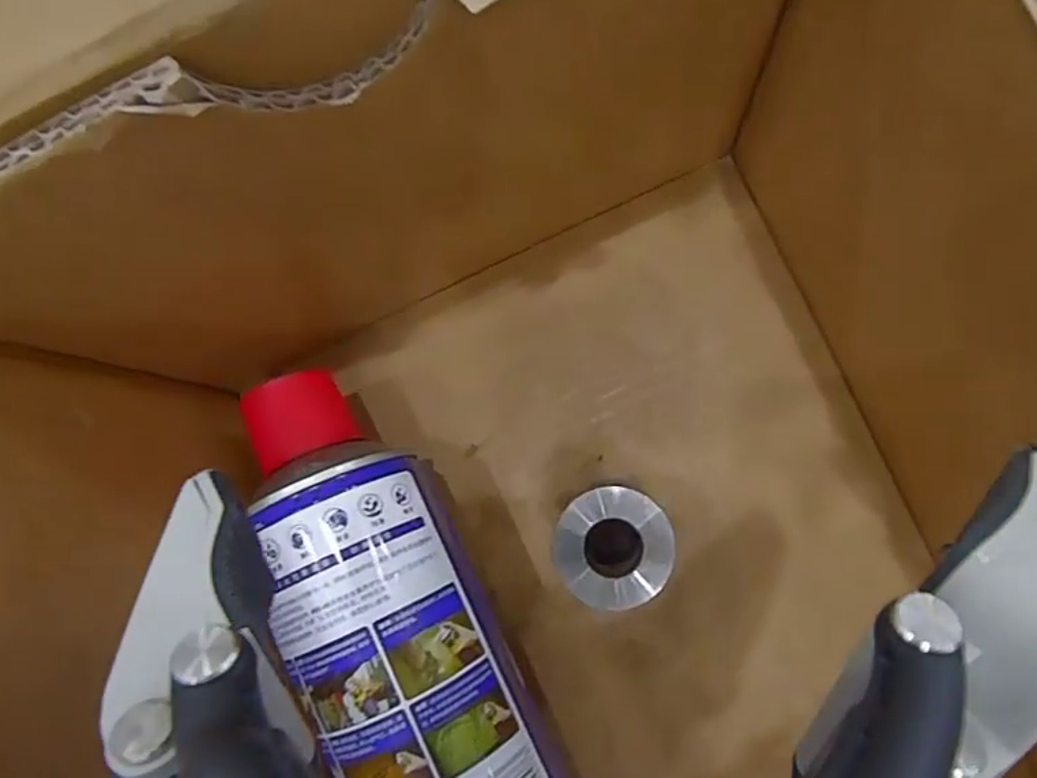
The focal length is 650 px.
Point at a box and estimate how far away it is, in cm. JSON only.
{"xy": [709, 143], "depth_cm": 23.4}
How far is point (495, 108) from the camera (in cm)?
15.7
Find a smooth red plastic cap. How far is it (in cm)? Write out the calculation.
Location: (297, 413)
Opposite edges: (249, 436), (343, 397)
Apparent size = sqrt((343 - 249)^2 + (436 - 397)^2) = 102 px
Physical size: about 3.1 cm
Distance from the camera = focal length * physical size / apparent size = 650 * 3.1 / 102 = 19.8 cm
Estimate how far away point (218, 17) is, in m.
0.104
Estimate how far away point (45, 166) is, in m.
0.111
